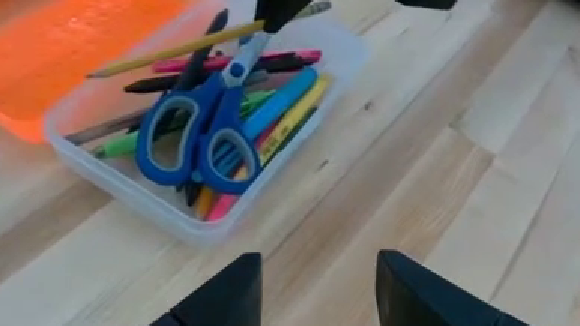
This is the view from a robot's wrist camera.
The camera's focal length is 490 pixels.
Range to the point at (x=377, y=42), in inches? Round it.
18 in from the camera.
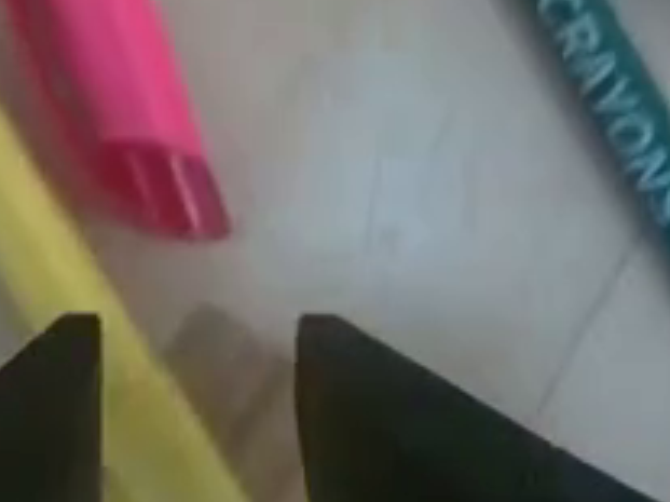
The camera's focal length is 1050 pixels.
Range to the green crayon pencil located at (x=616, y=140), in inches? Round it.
5 in from the camera.
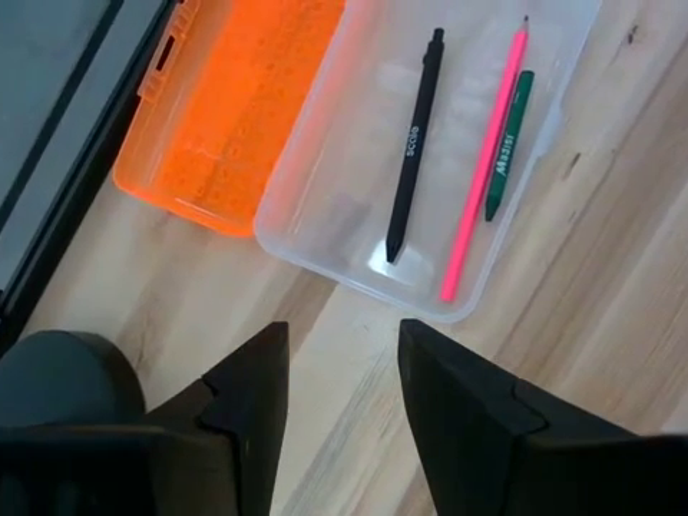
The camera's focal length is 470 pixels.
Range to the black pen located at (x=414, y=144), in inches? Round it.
11 in from the camera.
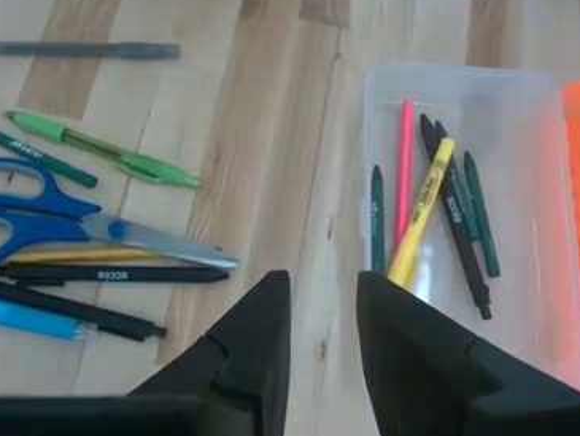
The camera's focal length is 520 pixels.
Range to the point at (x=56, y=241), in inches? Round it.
13 in from the camera.
